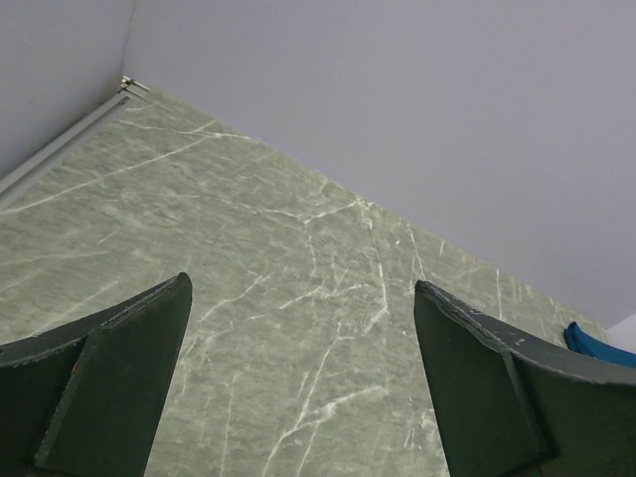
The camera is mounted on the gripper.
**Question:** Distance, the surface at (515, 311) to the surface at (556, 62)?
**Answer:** It comes to 0.449 metres.

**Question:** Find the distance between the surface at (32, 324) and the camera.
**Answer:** I'd say 0.335 metres.

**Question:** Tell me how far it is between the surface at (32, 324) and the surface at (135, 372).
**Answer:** Roughly 0.305 metres.

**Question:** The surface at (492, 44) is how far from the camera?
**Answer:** Depth: 0.570 metres.

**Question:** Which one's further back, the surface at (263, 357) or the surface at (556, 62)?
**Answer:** I'd go with the surface at (556, 62).

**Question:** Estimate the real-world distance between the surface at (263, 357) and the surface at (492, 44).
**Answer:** About 0.545 metres apart.

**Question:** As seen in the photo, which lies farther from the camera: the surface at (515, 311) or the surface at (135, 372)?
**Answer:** The surface at (515, 311) is further.

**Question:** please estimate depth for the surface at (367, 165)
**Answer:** Roughly 0.724 metres.

